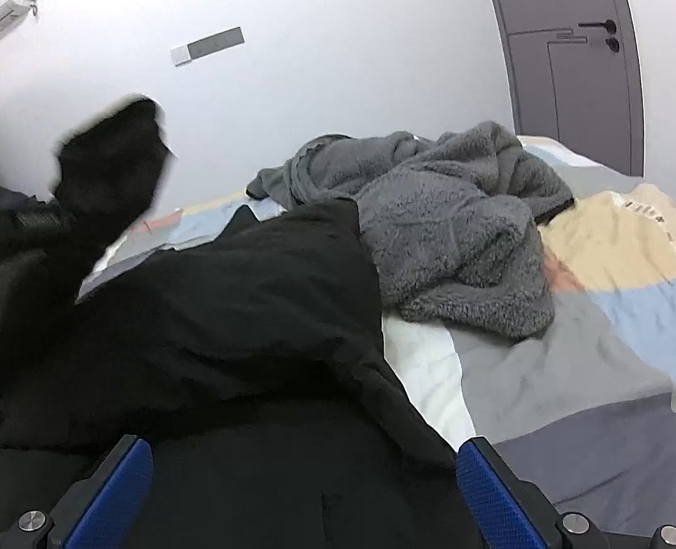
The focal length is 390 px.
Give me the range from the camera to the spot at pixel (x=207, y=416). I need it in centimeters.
24.7
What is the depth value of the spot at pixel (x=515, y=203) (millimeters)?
385
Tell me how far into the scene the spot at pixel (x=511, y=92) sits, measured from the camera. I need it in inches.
67.7
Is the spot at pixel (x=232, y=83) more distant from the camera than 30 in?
yes
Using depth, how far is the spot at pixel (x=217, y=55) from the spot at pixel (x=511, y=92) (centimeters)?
143.1
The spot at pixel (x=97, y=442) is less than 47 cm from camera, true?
yes
